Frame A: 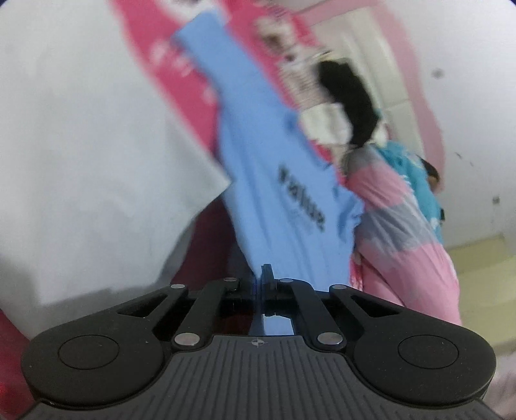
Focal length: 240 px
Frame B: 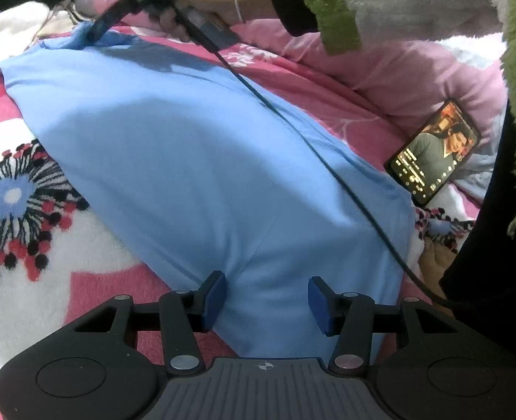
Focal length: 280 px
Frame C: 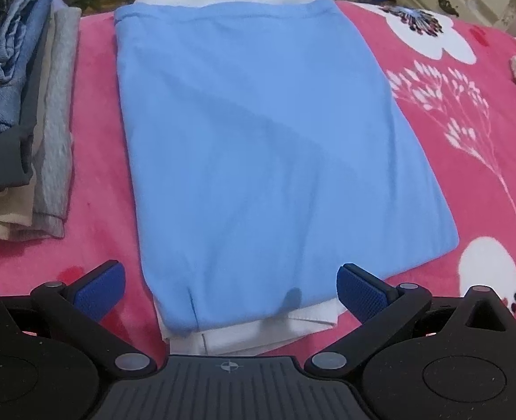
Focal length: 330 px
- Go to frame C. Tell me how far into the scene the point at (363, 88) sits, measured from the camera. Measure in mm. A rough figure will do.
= 278
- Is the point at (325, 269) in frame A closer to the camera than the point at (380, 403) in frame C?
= No.
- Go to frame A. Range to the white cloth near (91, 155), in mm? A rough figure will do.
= 140
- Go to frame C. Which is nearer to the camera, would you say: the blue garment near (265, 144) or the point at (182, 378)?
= point at (182, 378)
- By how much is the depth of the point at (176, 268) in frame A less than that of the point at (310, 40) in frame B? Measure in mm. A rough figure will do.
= 151
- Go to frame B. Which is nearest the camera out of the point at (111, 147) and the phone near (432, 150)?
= point at (111, 147)
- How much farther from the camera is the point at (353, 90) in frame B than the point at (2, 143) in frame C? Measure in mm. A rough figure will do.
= 255
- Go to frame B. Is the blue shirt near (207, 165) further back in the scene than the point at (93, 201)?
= Yes.
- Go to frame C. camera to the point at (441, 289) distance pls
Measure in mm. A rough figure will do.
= 257
